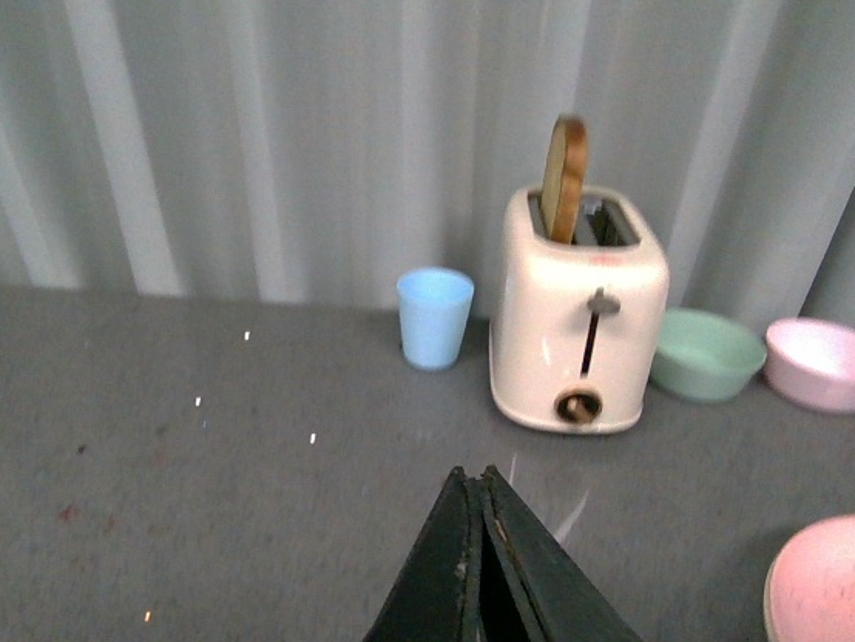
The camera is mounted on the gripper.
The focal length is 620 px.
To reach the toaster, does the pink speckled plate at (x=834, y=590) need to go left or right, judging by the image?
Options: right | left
left
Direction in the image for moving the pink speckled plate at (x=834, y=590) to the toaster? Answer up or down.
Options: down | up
up
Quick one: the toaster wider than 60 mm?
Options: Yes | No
Yes
